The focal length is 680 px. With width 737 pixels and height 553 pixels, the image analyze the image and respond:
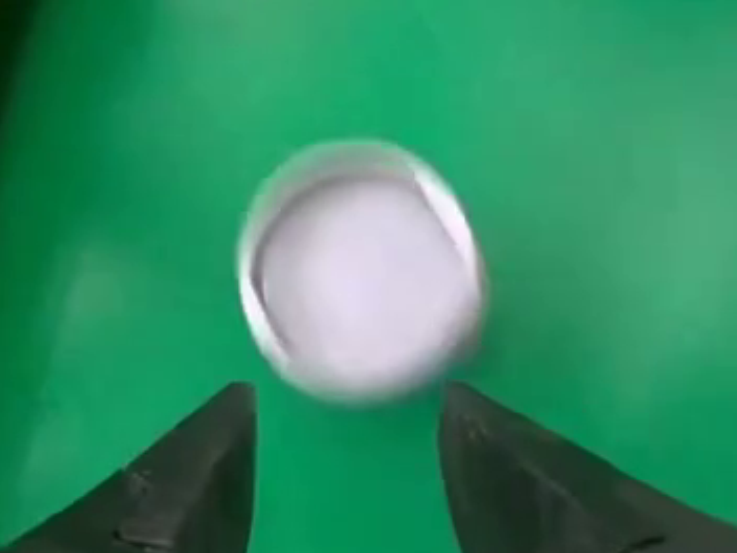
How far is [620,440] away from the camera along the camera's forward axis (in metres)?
0.183

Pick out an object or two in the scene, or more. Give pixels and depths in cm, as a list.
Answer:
- upright can (361, 300): 17.1 cm

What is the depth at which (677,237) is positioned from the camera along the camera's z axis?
7.37 inches

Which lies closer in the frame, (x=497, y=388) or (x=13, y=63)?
(x=497, y=388)

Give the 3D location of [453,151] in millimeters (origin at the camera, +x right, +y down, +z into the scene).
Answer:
(24, -37, 206)

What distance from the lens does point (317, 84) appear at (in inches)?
8.69

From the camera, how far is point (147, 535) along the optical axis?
0.189 feet

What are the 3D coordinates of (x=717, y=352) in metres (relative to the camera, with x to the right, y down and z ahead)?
(0.087, 0.019, 0.181)

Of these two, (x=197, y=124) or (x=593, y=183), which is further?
(x=197, y=124)

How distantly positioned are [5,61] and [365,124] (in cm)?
15.6

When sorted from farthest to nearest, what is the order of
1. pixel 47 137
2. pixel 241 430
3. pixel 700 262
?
pixel 47 137, pixel 700 262, pixel 241 430

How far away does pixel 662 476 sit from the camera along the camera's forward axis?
0.179 m

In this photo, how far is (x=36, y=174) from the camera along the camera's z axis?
0.246 metres

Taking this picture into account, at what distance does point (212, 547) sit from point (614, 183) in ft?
0.516

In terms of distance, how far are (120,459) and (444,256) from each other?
13.2 centimetres

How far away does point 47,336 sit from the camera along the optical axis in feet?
0.766

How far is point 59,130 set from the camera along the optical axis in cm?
24.6
